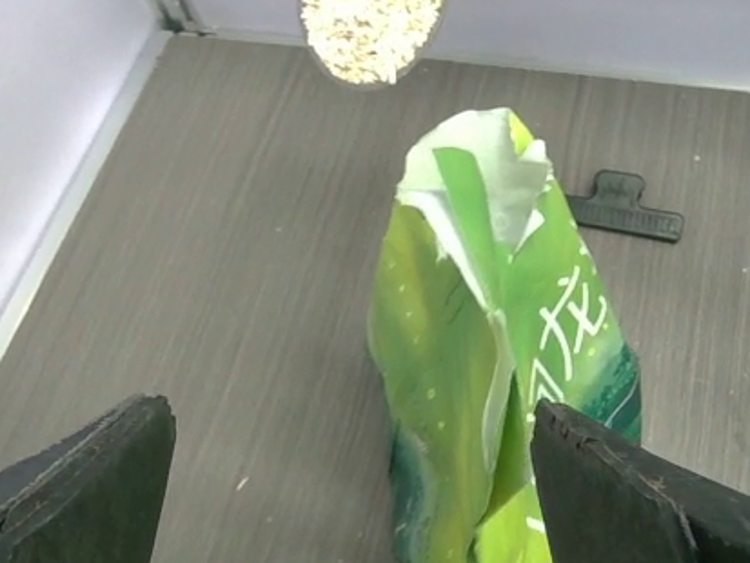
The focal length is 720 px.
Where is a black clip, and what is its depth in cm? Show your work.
Position in the image: (612, 207)
Edge pixels: (621, 231), (632, 174)
Apparent span = √((632 - 621)² + (231 - 174)²) = 58 px
True span ≈ 4.6 cm
Distance = focal length × true span / apparent span = 720 × 4.6 / 58 = 57.1 cm
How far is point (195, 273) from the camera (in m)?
0.586
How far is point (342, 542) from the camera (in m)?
0.475
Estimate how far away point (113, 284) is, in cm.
59.6
